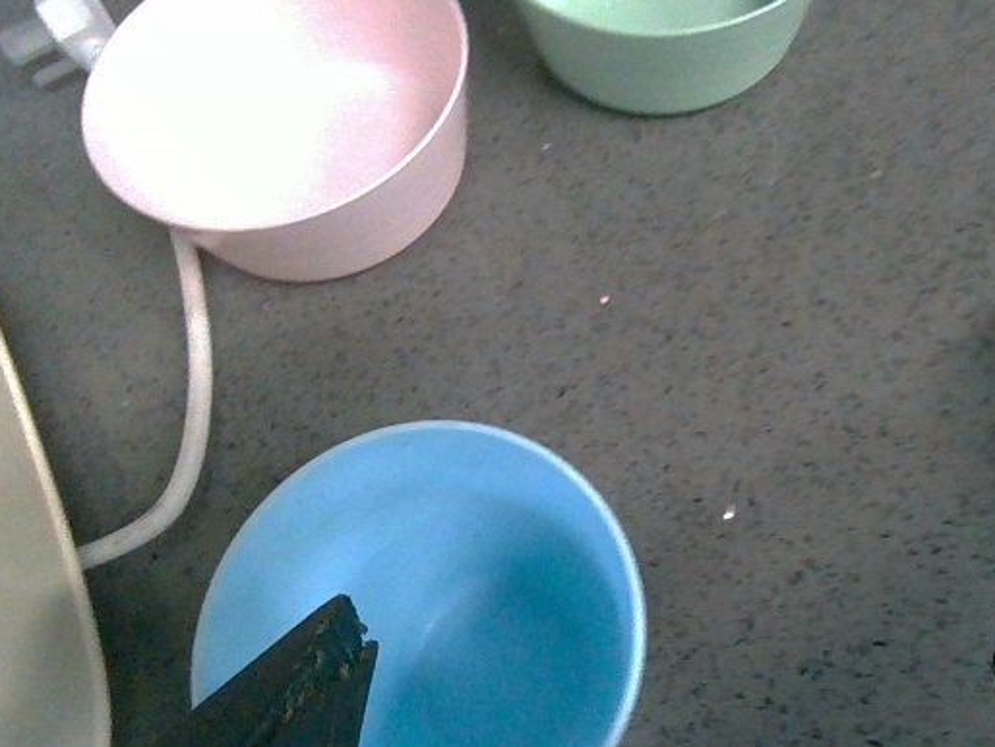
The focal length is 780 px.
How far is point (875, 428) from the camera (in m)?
0.229
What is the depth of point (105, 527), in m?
0.234
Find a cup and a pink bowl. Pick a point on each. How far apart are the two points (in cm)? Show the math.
Cup: at (481, 560), depth ≈ 20.6 cm
Pink bowl: at (275, 113), depth ≈ 28.5 cm
Gap in the image plane ≈ 17.8 cm
Depth gap = 28.5 - 20.6 = 7.9 cm
Straight-line distance = √(gap in the image plane² + depth gap²) = √(17.8² + 7.9²) = 19.5 cm
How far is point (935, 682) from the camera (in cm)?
20.2
